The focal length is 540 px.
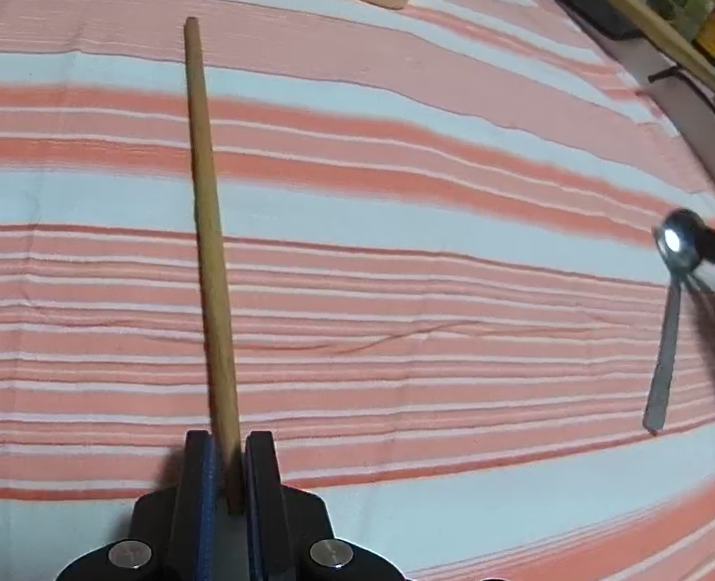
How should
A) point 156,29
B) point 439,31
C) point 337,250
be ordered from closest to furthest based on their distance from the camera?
point 337,250 < point 156,29 < point 439,31

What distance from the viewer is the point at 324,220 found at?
0.19 m

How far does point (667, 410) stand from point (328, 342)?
16.7 cm

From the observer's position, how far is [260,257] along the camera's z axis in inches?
6.61

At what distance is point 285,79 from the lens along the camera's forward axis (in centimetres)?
24.1

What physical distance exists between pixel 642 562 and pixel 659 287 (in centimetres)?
16.6

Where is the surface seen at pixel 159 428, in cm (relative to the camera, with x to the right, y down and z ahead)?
(-4.7, 3.4, 12.2)

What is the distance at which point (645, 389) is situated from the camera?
0.21 m

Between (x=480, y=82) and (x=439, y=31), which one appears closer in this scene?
(x=480, y=82)

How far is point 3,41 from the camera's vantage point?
188mm

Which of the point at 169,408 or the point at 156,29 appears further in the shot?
the point at 156,29

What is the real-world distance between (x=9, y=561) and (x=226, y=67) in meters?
0.22

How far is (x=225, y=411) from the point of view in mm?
130

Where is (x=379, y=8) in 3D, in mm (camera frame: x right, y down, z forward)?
(25, -198, 346)

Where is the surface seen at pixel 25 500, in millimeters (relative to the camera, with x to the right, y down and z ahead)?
(-72, 48, 97)

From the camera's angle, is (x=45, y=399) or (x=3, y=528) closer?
(x=3, y=528)

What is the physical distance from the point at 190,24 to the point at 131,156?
0.376ft

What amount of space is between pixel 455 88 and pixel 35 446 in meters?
0.29

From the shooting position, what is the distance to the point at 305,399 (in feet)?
0.47

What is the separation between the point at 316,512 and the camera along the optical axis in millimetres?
96

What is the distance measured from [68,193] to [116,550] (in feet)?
0.40

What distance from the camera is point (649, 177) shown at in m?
0.37

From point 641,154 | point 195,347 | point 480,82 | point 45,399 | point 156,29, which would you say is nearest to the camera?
point 45,399
